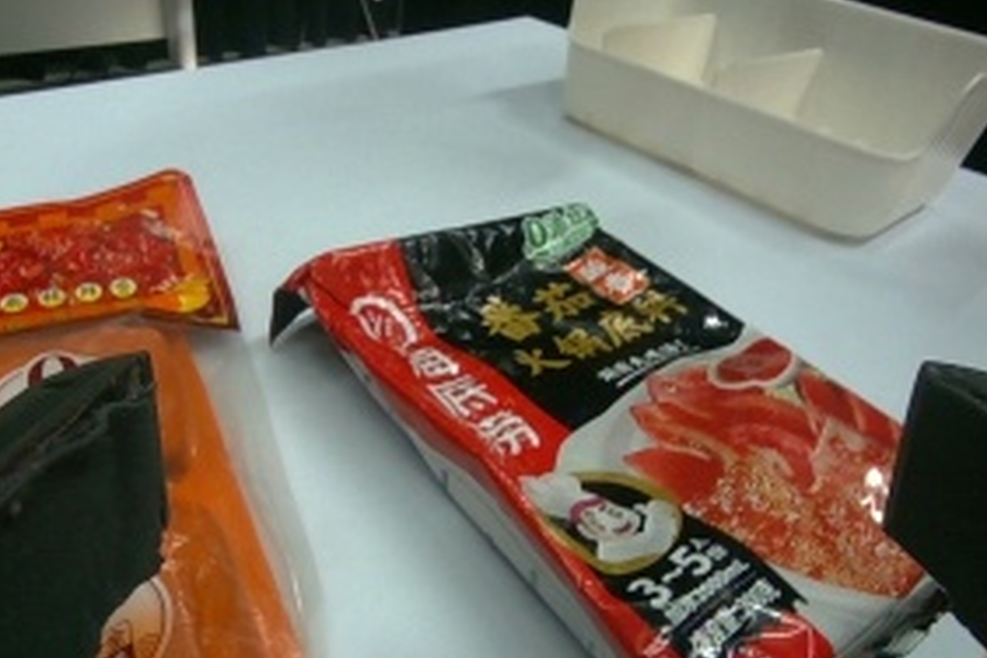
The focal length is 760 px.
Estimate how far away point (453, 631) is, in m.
0.189
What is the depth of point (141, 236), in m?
0.288
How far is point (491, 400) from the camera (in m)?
0.230
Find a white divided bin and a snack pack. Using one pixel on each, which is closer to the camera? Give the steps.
White divided bin: pixel (817, 99), depth ≈ 49.7 cm
Snack pack: pixel (659, 456), depth ≈ 20.8 cm
Compare the depths: 20.8 < 49.7
Closer: snack pack
